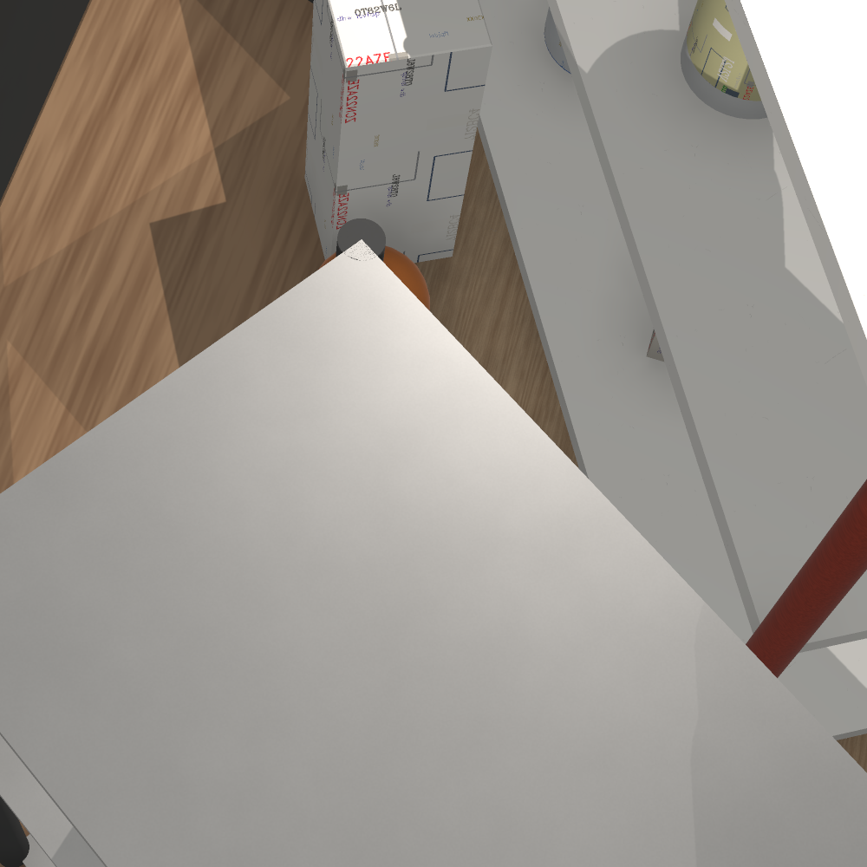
[INFO] point <286, 798> camera distance: 57.9 cm
[INFO] true distance point <707, 583> to the box at pixel <394, 118>: 29.2 cm
[INFO] deeper object, the box at pixel <394, 118> vs point <777, 134>: The box at pixel <394, 118>
[INFO] point <478, 492> distance from viewpoint: 62.7 cm
